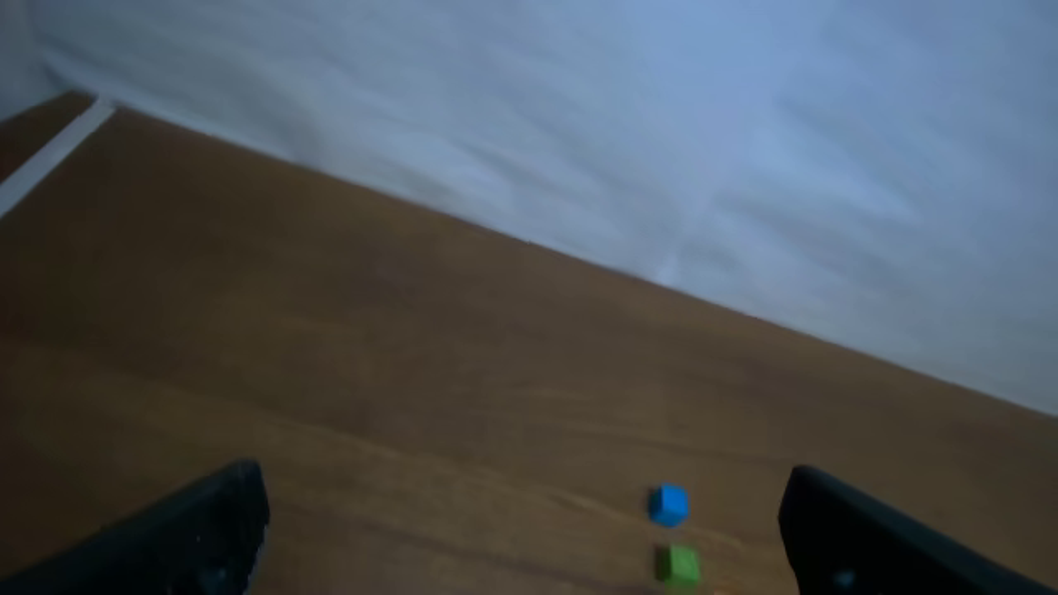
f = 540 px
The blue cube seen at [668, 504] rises 1 inch from the work surface.
